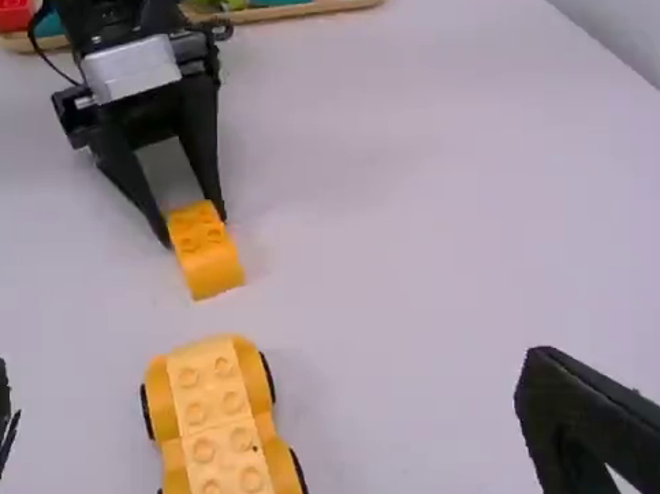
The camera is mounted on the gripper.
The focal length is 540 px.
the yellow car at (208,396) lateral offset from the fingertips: Left by 25 mm
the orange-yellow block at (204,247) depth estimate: 307 mm
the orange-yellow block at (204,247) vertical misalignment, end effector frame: Down by 94 mm
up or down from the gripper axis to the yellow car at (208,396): Down
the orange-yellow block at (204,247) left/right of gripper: Left
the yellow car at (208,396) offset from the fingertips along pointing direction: 99 mm
